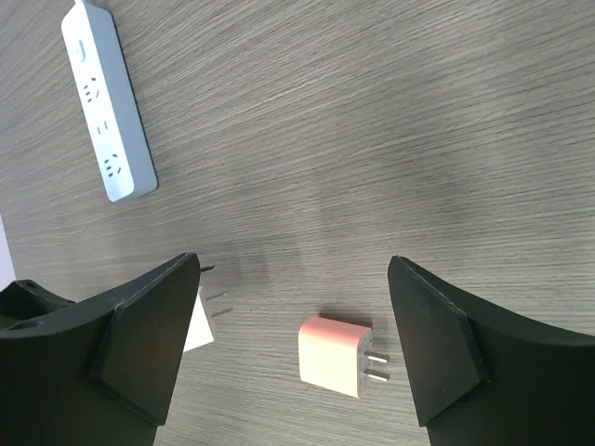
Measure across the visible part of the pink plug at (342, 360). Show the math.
True size ≈ 4.4 cm
Opposite edges: (336, 391), (351, 322)
Size in the image = sqrt((351 - 336)^2 + (391 - 322)^2) = 71 px
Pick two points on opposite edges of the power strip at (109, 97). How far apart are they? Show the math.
True size ≈ 4.9 cm
Opposite edges: (82, 105), (133, 91)
Size in the image = sqrt((133 - 82)^2 + (105 - 91)^2) = 53 px
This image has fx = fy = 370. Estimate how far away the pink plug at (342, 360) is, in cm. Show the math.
Depth = focal length * true size / size in the image = 370 * 4.4 / 71 = 22.9 cm
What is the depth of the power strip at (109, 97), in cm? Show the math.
Depth = focal length * true size / size in the image = 370 * 4.9 / 53 = 34.2 cm
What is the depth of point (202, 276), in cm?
32.1
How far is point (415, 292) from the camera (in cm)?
11.9
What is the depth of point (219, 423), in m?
0.339
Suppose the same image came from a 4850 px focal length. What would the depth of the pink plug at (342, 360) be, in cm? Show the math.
Depth = focal length * true size / size in the image = 4850 * 4.4 / 71 = 300.6 cm
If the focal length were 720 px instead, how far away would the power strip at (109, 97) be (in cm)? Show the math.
Depth = focal length * true size / size in the image = 720 * 4.9 / 53 = 66.6 cm
